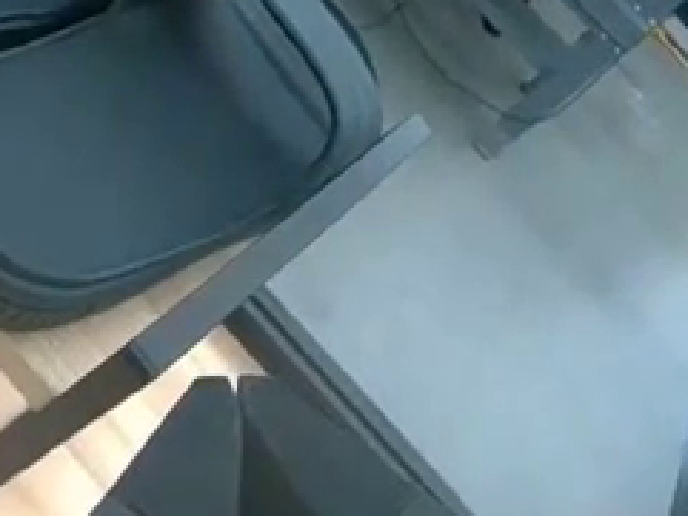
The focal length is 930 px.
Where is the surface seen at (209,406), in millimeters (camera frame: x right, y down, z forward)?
(-14, 15, 94)

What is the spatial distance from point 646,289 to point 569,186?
1.344 ft

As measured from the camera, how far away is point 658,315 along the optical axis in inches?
124.76

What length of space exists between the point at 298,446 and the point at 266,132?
0.237 m

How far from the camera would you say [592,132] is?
12.086ft

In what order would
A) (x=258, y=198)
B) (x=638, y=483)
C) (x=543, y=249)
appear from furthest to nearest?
(x=543, y=249)
(x=638, y=483)
(x=258, y=198)

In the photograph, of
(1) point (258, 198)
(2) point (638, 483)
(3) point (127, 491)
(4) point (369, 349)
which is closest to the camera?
(3) point (127, 491)

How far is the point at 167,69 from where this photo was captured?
0.296 meters

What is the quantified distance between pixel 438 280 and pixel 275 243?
220.4cm

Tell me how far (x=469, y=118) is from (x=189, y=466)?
3.070 meters

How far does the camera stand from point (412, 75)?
299.0cm

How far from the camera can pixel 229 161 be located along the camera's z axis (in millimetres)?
292

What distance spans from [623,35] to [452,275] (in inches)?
34.19

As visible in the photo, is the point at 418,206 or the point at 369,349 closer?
the point at 369,349

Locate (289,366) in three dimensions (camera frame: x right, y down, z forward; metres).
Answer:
(-0.031, 0.059, 0.506)

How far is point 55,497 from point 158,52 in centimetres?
20.0

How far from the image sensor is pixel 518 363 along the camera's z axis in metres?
2.501

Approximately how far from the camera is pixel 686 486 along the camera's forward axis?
2.693 meters

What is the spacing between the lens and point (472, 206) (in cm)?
279.5

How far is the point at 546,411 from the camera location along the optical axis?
2.462 m

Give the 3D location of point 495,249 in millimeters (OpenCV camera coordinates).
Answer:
(409, -25, 2746)

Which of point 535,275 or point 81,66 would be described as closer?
point 81,66

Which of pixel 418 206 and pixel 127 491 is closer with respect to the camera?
pixel 127 491
